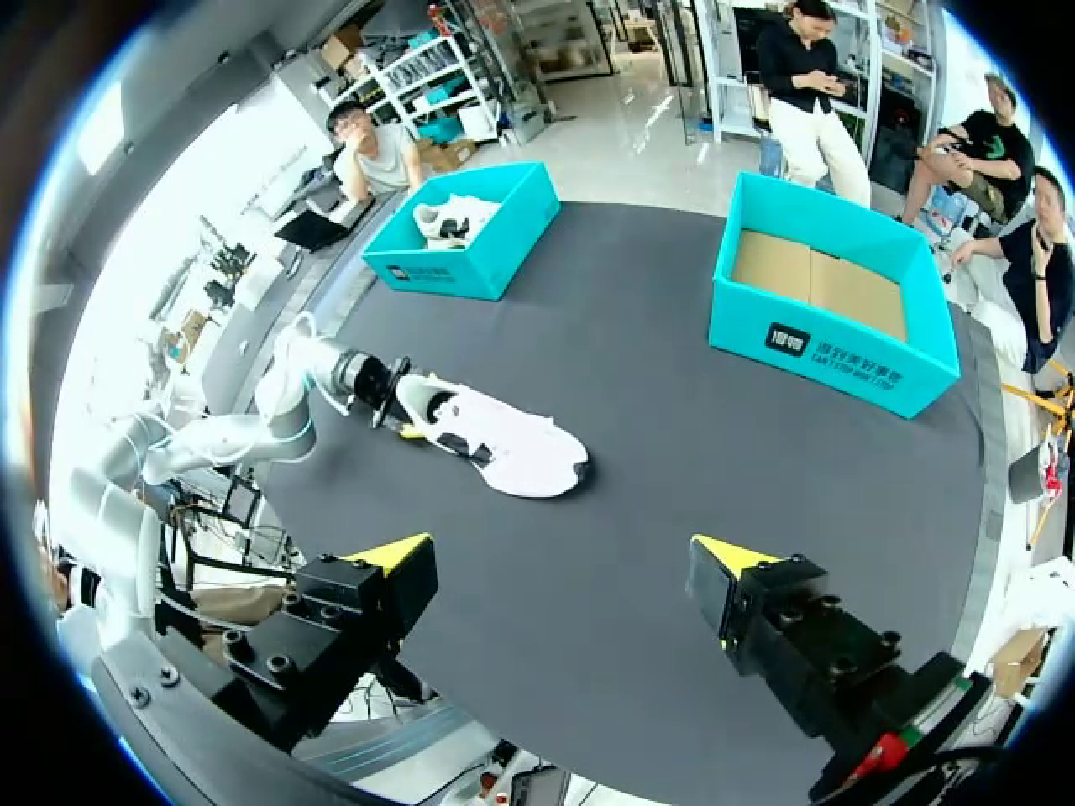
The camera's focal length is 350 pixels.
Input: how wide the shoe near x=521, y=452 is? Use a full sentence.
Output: The shoe near x=521, y=452 is roughly 9.8 cm across.
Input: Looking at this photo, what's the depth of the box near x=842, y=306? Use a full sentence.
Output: The estimated depth of the box near x=842, y=306 from the camera is 43.7 cm.
